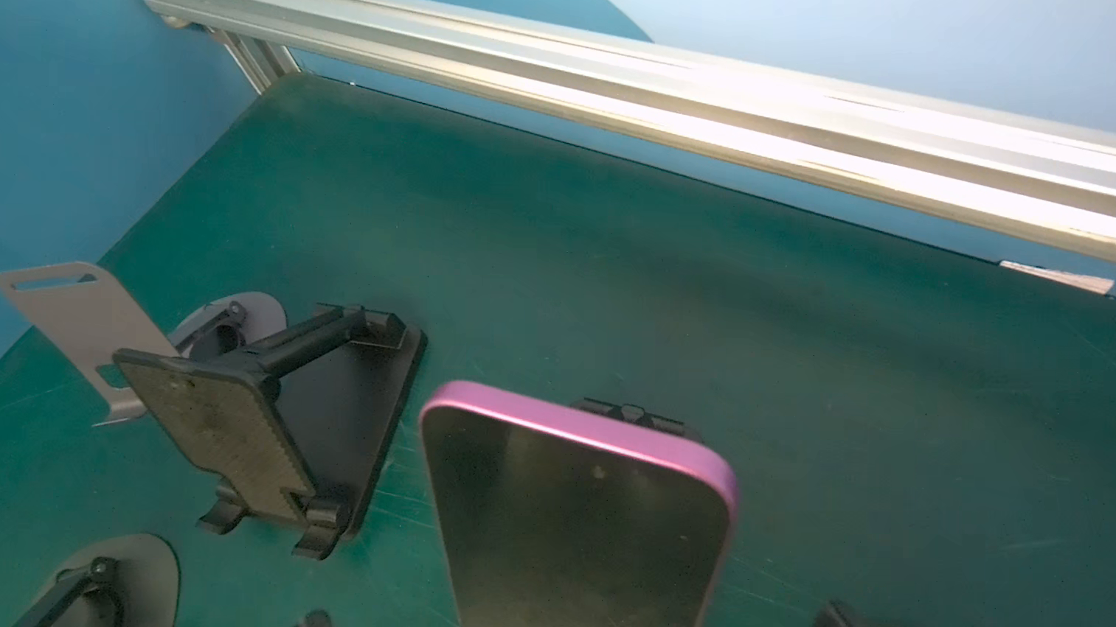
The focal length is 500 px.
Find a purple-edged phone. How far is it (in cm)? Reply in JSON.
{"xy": [587, 508], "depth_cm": 11.2}
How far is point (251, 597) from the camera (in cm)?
24.3
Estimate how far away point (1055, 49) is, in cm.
20.1
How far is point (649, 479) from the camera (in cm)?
10.0
